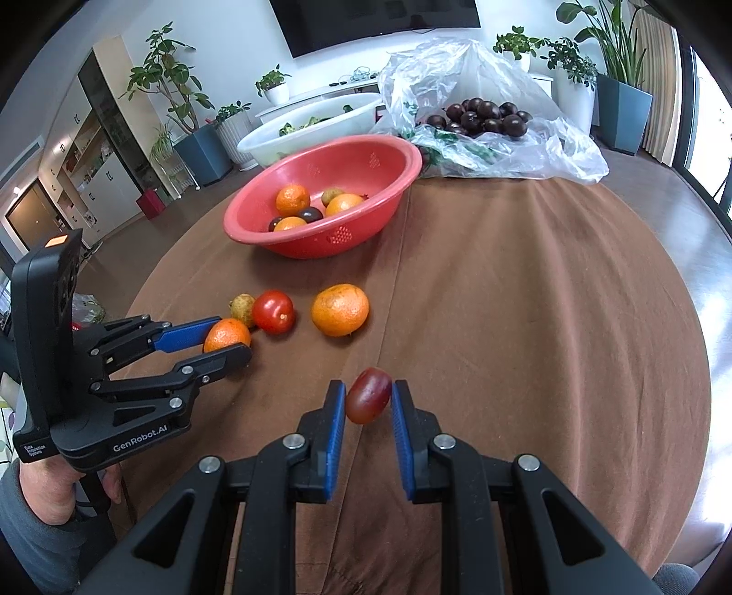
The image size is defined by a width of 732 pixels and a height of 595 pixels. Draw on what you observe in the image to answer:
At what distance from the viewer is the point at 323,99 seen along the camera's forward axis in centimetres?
145.1

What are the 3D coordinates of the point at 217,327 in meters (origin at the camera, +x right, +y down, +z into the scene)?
(-0.104, 0.007, 0.177)

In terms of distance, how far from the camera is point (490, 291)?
0.183 m

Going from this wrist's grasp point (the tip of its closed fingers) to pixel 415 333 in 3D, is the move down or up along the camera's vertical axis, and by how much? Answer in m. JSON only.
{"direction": "up", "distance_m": 0.026}

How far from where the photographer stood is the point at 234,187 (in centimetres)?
178.2

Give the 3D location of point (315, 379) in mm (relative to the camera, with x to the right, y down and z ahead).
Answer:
(-33, 40, 177)

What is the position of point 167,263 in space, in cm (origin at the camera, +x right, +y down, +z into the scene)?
(-31.2, -8.4, 35.2)

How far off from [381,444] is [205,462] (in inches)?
3.93

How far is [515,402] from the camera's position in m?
0.136

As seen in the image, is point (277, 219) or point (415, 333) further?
point (277, 219)

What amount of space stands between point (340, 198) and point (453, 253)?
0.327 ft

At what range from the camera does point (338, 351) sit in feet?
0.608

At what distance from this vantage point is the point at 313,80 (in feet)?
5.030

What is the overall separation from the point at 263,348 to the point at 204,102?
2.511 m

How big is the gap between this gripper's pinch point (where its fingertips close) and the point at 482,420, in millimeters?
65

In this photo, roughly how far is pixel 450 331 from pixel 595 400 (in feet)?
0.345

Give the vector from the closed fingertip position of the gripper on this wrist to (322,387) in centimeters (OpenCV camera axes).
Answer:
(-2.9, 0.8, 4.3)

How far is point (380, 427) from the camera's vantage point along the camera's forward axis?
0.489 ft

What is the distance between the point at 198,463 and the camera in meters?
0.063

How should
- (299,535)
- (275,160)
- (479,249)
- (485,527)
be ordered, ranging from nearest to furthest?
(485,527), (299,535), (479,249), (275,160)

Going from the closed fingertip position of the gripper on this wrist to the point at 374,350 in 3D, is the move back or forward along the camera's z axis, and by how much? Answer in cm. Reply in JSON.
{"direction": "forward", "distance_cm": 5.0}

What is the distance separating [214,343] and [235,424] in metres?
0.058

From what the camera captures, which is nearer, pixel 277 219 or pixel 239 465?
pixel 239 465

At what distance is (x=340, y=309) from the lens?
0.561 feet

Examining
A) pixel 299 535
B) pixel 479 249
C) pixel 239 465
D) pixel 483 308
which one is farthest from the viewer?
pixel 479 249

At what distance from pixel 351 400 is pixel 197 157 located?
102.87 inches

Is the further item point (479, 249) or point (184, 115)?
point (184, 115)
